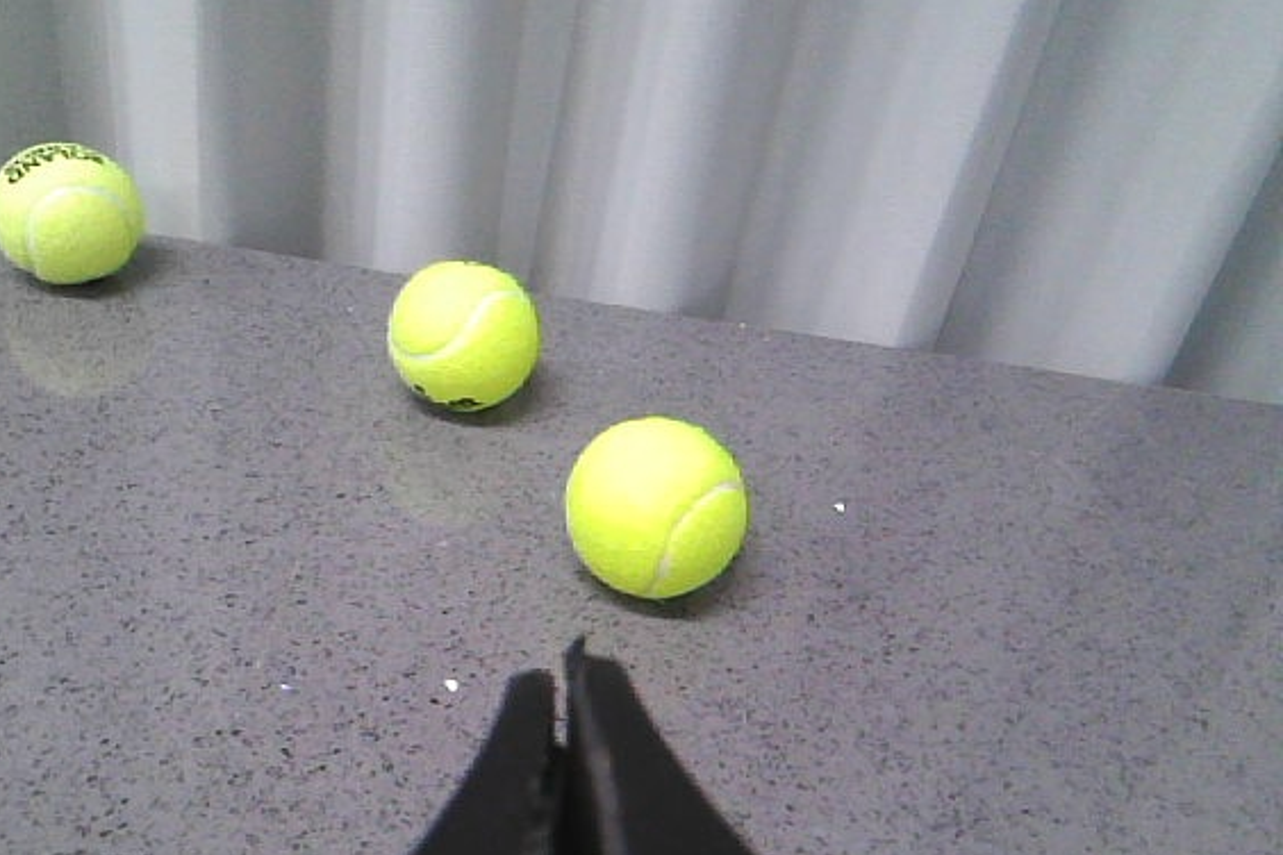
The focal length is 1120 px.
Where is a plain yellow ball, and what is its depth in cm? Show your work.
Pixel: (654, 490)
Edge pixels: (570, 531), (743, 482)
Size in the image = sqrt((743 - 570)^2 + (531 - 482)^2) = 180 px
Physical size: about 6.5 cm
Depth = focal length * physical size / size in the image = 1120 * 6.5 / 180 = 40.4 cm
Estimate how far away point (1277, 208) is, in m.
0.613
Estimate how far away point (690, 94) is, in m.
0.570
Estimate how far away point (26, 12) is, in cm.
58.7
